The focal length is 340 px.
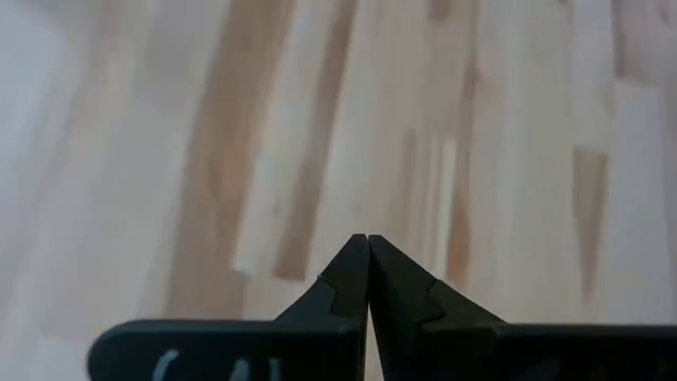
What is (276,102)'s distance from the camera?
0.741 ft

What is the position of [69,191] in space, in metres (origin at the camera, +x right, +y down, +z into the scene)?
(-0.155, -0.002, 0.193)

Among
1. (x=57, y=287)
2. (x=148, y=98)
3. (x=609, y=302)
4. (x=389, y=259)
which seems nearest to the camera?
(x=389, y=259)

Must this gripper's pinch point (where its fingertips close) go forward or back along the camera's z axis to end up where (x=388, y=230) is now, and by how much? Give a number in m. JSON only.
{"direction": "forward", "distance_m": 0.111}

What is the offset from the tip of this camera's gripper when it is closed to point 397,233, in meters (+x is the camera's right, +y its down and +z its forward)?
(0.026, 0.006, 0.112)

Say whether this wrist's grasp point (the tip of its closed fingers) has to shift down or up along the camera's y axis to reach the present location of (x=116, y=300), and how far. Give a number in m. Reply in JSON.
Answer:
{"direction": "down", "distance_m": 0.039}

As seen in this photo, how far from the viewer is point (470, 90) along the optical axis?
0.833 feet

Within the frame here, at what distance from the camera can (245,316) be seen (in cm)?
19.5

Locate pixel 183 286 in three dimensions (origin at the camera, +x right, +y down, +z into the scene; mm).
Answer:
(-89, 52, 193)

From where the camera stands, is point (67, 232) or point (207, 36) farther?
point (207, 36)

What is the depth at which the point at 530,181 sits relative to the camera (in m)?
0.246

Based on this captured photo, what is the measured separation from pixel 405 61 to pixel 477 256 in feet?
0.481

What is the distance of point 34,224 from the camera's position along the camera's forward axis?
0.187 meters

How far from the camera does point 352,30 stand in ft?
0.813

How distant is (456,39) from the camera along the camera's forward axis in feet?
0.859

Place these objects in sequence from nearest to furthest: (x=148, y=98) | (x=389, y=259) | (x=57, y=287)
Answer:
(x=389, y=259), (x=57, y=287), (x=148, y=98)

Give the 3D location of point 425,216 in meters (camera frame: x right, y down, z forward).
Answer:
(0.056, 0.015, 0.227)

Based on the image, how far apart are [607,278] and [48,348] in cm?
34.8

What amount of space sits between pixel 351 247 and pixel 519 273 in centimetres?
18.3

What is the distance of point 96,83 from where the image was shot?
209mm

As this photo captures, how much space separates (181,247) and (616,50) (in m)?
0.372

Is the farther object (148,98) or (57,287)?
(148,98)

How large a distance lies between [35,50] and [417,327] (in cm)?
27.1

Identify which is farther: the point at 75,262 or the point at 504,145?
the point at 504,145

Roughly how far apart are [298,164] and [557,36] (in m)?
0.242

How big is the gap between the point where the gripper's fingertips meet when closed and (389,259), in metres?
0.024

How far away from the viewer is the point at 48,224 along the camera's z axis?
0.188 m
